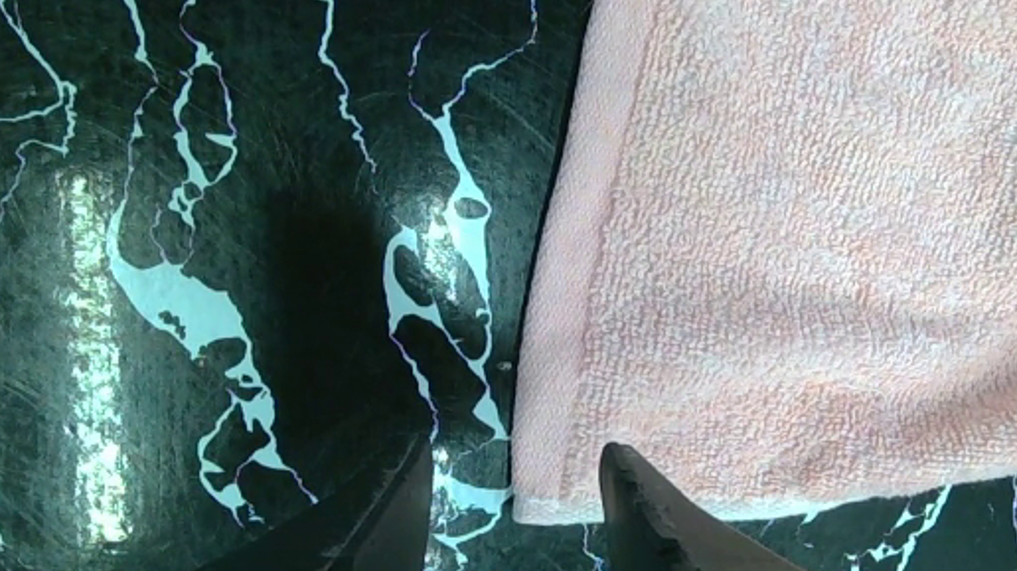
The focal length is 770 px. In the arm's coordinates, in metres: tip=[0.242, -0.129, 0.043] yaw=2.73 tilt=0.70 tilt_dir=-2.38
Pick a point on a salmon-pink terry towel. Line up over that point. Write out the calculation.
Salmon-pink terry towel: pixel (846, 265)
Where the gripper would land: (470, 414)
Error right in the picture ≈ 0.101 m
Error up in the picture ≈ 0.034 m
Picture right, in the arm's axes = (cos(yaw), sin(yaw)) = (cos(2.73), sin(2.73)) = (-0.916, 0.400)
Picture up, in the arm's axes = (-sin(yaw), cos(yaw)) = (-0.400, -0.916)
Move = error right × picture right + error up × picture up = 0.101 × (-0.916, 0.400) + 0.034 × (-0.400, -0.916) = (-0.106, 0.009) m
Goal = tip + move = (0.242, -0.129) + (-0.106, 0.009) = (0.136, -0.120) m
Distance to move = √((-0.106)² + 0.009²) = 0.106 m
Lined up before moving (within 0.02 m)? 0.106 ≥ 0.02, so no
